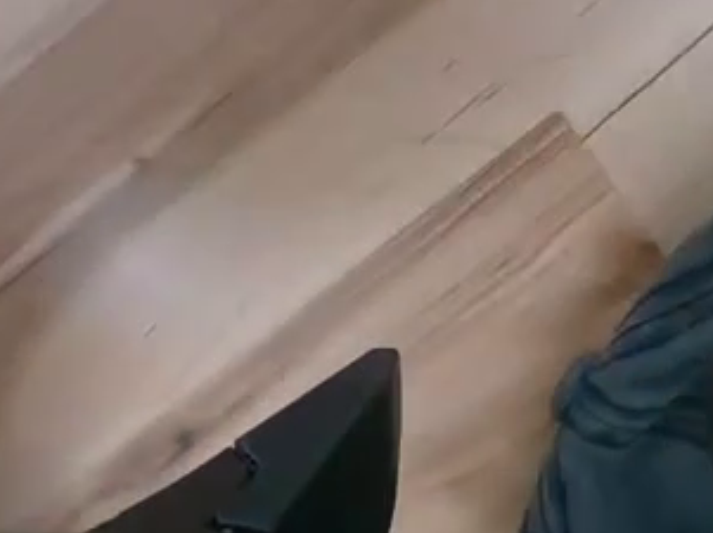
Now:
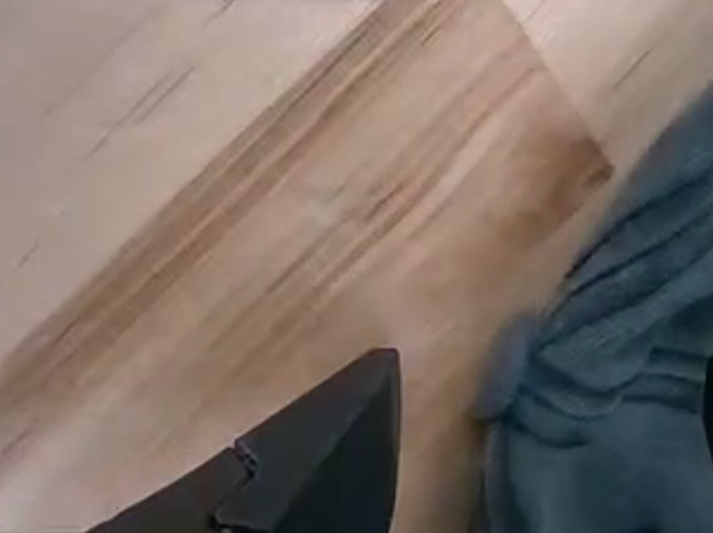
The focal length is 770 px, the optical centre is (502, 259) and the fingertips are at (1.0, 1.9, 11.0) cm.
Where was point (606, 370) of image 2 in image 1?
[633, 394]
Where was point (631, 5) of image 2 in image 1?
[683, 154]
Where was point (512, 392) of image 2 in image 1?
[568, 400]
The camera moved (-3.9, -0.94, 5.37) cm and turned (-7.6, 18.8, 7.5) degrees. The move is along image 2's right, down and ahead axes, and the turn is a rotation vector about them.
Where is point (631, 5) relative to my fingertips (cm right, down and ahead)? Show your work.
In image 1: (683, 154)
Lens distortion: small
Corrected for the turn = (683, 154) rotated by (7.6, -18.8, -7.5) degrees = (406, 43)
Shift in x = 406 - 631 = -225 px
Pixels from centre = 406 - 502 = -96 px
Depth = (focal length × move right - pixels from centre × move ahead) / shift = (770 × (-3.9) - (-96) × 5.37) / (-225) = (-3003 - (-515.52)) / (-225) = -2487.48 / (-225) = 11.1 cm
Right of the camera = (x - centre x) × depth / focal length = (631 - 502) × 11.1 / 770 = 1.9 cm
Down from the camera = (y - centre y) × depth / focal length = (5 - 259) × 11.1 / 770 = -3.7 cm
From the fingertips = (right, down, depth) - fingertips = (1.9, -3.7, 11.1) - (1.0, 1.9, 11.0) = (0.9, -5.6, 0.1) cm
If I closed now, would that point be between the fingertips? no
